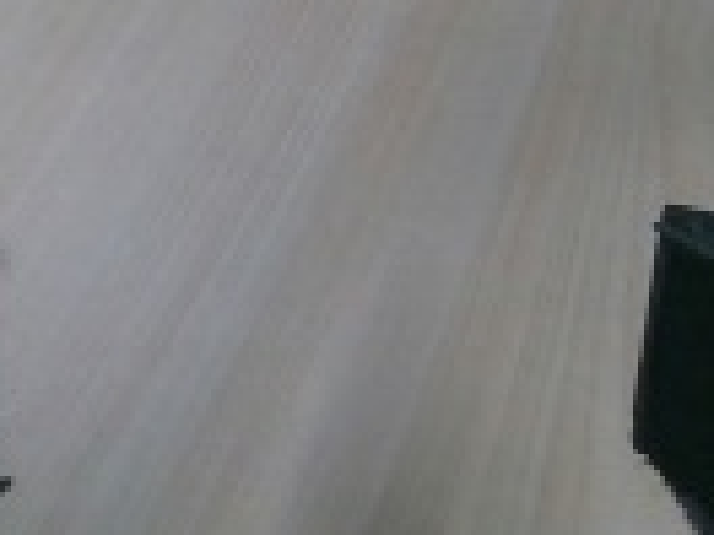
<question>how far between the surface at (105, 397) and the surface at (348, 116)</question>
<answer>roughly 3.0 inches</answer>
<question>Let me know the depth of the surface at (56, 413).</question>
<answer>roughly 7.3 inches</answer>
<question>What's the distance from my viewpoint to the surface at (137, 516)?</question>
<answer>roughly 7.0 inches</answer>
